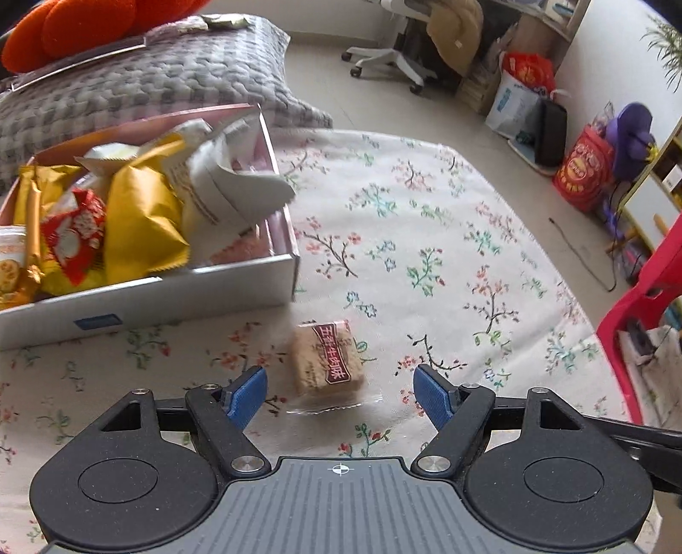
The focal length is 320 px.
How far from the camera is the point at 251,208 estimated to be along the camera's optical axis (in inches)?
6.56

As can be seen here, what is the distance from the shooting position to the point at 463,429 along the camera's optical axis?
0.074 metres

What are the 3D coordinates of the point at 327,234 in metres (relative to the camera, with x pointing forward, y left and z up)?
(0.245, 0.011, 0.047)

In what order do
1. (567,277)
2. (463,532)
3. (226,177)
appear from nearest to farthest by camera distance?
(463,532), (226,177), (567,277)

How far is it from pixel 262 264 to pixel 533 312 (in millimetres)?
235

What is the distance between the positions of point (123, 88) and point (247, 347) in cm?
30.9

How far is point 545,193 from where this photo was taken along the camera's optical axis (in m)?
1.090

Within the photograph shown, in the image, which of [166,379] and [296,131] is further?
[296,131]

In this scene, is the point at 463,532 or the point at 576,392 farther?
the point at 576,392

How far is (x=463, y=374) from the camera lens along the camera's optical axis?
0.202m

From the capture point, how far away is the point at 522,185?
107.0cm

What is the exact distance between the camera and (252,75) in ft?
0.922

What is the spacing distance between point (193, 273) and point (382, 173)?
23.0 centimetres

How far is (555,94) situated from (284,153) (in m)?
1.549

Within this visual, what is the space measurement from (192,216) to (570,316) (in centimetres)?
33.5

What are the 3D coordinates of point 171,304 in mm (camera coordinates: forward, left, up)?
(161, 96, -6)

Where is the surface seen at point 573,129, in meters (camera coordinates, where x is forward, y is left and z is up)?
(1.098, -1.135, 0.811)

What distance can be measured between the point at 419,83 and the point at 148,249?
1669mm

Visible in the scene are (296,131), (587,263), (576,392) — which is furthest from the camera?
(587,263)

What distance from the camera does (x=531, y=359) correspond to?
220 mm

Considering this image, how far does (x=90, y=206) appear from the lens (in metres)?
0.138

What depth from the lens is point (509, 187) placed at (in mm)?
1031

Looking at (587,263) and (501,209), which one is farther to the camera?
(587,263)
